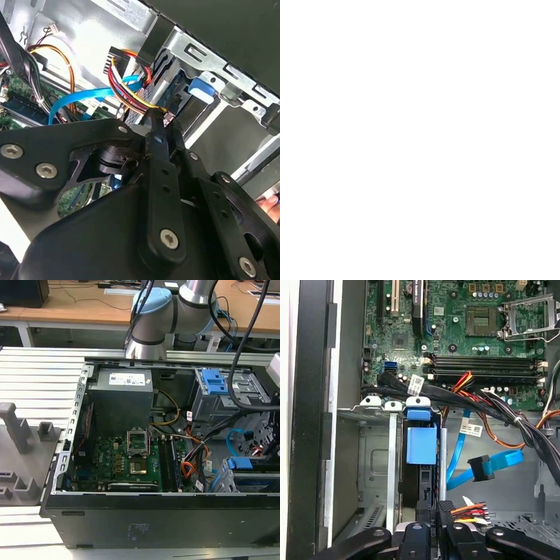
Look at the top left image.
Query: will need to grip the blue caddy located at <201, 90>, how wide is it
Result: 1.1 cm
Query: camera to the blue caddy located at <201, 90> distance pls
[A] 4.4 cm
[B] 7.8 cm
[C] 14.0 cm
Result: C
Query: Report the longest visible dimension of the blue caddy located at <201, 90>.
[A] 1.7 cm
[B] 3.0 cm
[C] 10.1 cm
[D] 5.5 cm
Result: A
